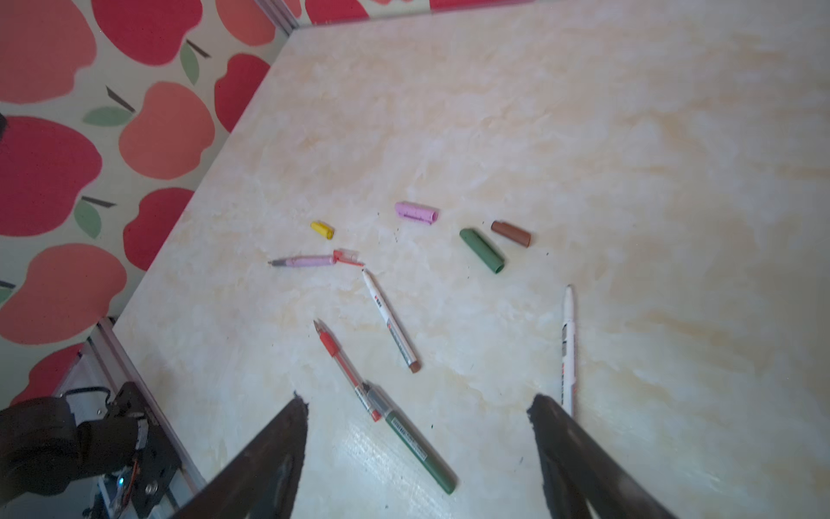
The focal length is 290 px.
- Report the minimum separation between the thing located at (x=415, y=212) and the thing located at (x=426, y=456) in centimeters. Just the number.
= 18
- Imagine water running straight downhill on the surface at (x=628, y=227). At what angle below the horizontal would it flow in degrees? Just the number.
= 0
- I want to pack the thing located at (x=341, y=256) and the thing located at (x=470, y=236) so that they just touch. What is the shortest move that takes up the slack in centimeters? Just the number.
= 14
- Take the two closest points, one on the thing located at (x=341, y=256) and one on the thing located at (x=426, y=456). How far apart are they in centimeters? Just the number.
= 13
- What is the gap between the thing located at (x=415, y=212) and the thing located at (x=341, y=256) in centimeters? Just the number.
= 8
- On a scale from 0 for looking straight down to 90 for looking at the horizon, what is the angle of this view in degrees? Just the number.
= 31
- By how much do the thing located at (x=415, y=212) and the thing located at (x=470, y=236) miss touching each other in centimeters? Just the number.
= 4
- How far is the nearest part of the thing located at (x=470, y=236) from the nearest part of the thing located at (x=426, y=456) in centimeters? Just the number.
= 16
